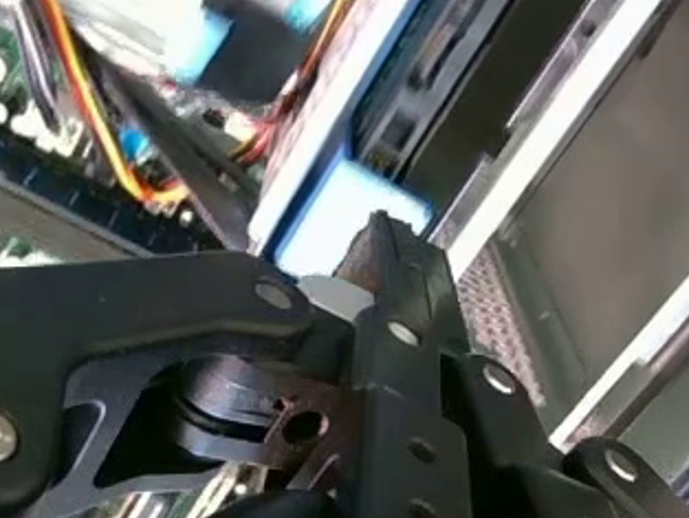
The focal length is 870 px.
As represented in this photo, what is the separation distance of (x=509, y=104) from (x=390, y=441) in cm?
10.2

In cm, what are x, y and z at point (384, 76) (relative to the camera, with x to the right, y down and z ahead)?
(0.8, -3.6, 17.8)

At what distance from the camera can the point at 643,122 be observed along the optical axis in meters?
0.28

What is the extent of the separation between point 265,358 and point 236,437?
0.01m

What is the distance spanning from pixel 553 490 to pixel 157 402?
0.05 m

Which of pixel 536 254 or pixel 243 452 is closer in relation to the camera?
pixel 243 452

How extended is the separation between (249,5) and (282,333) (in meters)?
0.04

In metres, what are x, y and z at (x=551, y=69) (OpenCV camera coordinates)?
(0.040, -0.036, 0.171)

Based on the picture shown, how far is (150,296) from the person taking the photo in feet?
0.33

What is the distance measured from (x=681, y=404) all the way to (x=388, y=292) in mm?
82

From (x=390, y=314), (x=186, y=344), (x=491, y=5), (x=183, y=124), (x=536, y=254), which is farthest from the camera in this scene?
(x=536, y=254)

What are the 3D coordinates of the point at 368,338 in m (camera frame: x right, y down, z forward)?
(0.003, 0.011, 0.115)

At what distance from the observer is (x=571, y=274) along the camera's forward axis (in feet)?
0.90

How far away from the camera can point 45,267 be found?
3.75 inches

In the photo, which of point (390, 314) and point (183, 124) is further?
point (183, 124)

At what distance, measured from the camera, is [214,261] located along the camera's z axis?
0.11 meters

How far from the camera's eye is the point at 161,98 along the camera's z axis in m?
0.27

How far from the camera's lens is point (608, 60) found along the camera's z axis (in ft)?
0.55

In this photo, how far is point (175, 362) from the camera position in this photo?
9.9 centimetres

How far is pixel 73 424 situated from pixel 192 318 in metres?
0.02

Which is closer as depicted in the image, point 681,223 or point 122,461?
point 122,461

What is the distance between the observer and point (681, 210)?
0.23 meters

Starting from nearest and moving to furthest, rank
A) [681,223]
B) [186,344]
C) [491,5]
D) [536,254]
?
[186,344] < [491,5] < [681,223] < [536,254]
